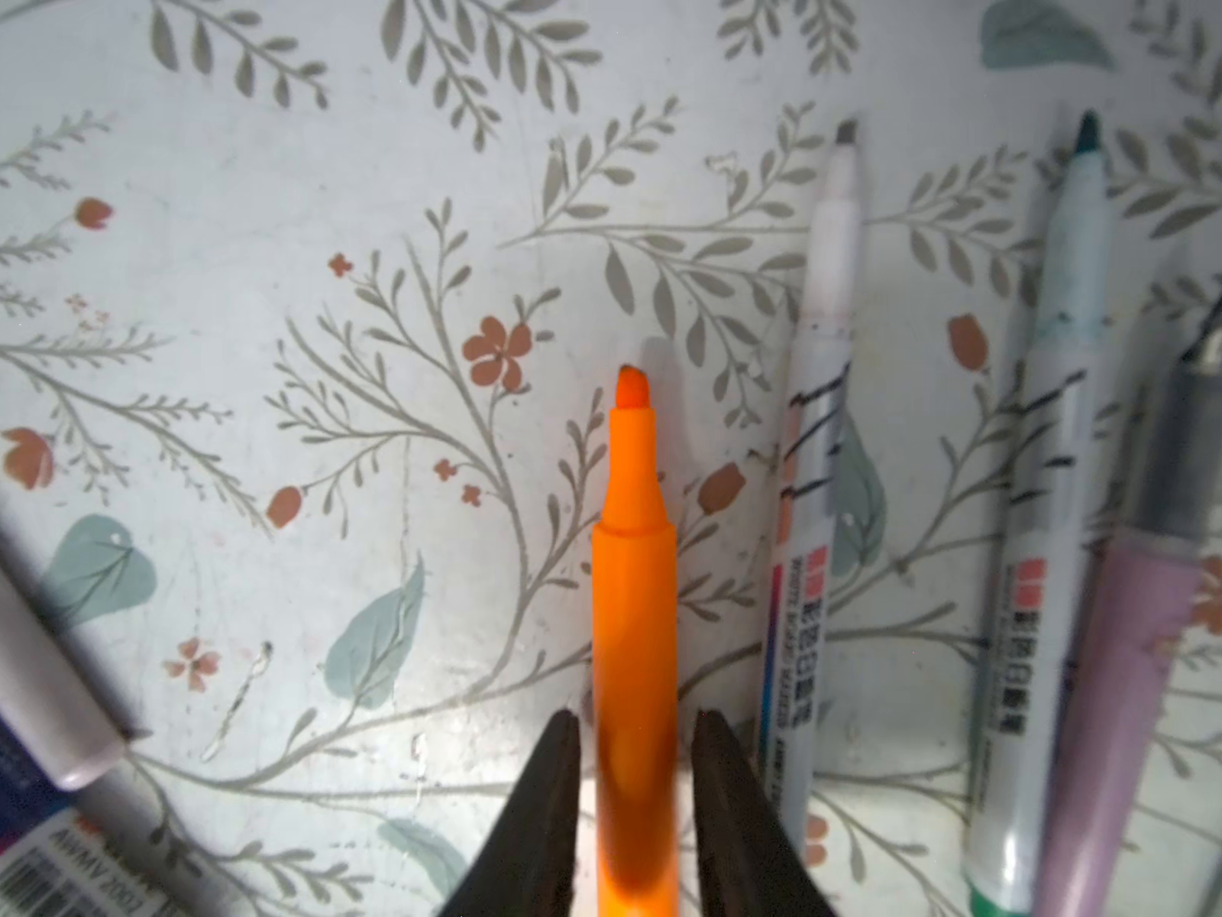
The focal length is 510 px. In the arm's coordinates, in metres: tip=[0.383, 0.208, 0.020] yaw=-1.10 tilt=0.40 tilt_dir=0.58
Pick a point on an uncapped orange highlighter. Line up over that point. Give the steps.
Uncapped orange highlighter: pixel (636, 604)
Going straight down, the gripper lands at: (633, 741)
Gap right in the image ≈ 0.001 m
Gap up in the image ≈ 0.026 m
Image right, in the arm's axes = (cos(yaw), sin(yaw)) = (cos(-1.10), sin(-1.10)) = (0.454, -0.891)
Image up, in the arm's axes = (-sin(yaw), cos(yaw)) = (0.891, 0.454)
Move = gap right × image right + gap up × image up = 0.001 × (0.454, -0.891) + 0.026 × (0.891, 0.454) = (0.024, 0.011) m
Target = tip + move = (0.383, 0.208) + (0.024, 0.011) = (0.407, 0.219) m
Distance to move = √(0.024² + 0.011²) = 0.026 m
Lined up already (within 0.02 m)? 0.026 ≥ 0.02, so no
